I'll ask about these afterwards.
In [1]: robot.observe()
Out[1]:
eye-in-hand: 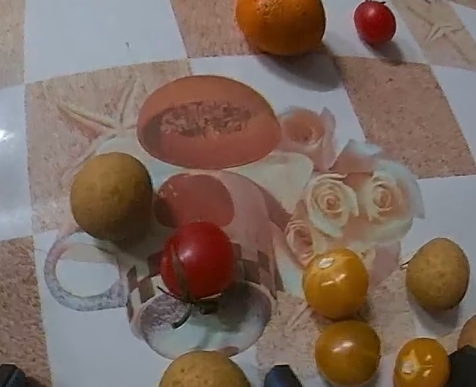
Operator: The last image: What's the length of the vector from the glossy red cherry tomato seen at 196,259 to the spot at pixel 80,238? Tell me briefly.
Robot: 4.1cm or so.
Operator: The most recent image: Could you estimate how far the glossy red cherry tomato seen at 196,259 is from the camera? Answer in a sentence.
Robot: I'd estimate 10.8cm.
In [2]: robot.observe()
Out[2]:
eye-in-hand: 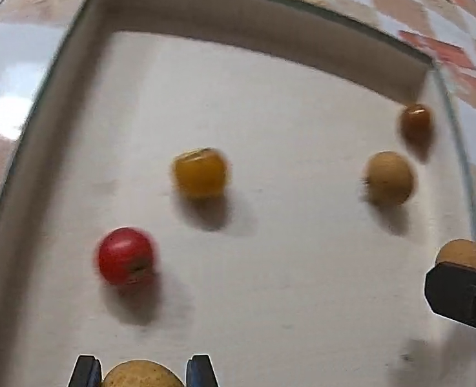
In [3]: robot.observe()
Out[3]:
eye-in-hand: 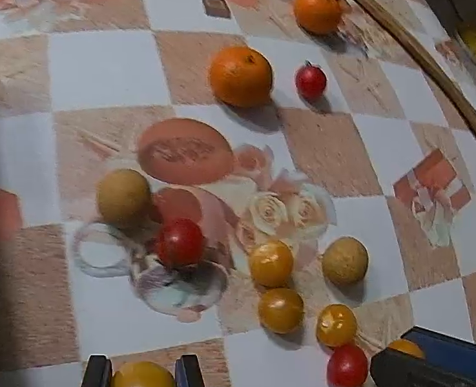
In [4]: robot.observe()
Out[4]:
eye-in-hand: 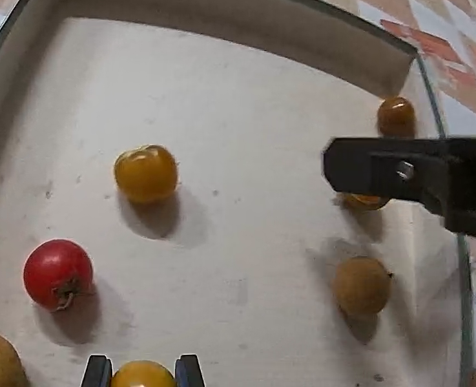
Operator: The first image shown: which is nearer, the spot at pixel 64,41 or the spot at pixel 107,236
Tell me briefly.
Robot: Going with the spot at pixel 107,236.
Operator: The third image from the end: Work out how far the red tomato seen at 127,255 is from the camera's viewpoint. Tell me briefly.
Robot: Estimated at 13.0cm.
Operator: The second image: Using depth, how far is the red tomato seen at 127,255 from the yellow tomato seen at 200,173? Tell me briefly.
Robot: 4.4cm or so.
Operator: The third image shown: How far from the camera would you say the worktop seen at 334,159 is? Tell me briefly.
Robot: Somewhere near 24.9cm.
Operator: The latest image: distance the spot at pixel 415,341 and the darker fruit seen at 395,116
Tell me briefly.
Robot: Roughly 11.3cm.
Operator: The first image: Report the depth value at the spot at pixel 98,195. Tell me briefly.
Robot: Roughly 10.6cm.
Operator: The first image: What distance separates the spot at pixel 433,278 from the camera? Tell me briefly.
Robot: Around 12.4cm.
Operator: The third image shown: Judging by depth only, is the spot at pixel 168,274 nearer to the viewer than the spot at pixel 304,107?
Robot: yep
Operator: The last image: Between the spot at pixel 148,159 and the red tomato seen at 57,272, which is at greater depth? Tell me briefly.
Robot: The spot at pixel 148,159.
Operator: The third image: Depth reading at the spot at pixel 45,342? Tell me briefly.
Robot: Depth: 14.4cm.
